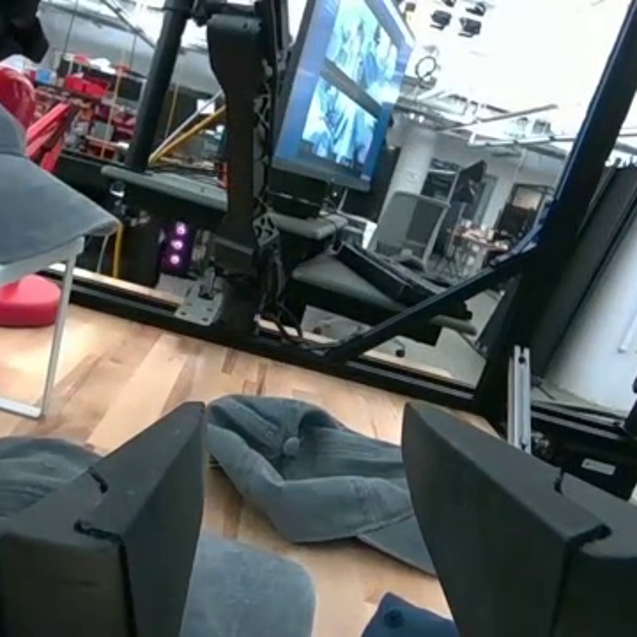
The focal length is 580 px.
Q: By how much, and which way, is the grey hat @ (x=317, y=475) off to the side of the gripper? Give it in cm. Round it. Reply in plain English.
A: About 4 cm right.
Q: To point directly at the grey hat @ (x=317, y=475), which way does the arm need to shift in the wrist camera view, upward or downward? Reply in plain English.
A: Needs to go down.
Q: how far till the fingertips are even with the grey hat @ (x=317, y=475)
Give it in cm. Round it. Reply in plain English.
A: Still 31 cm.
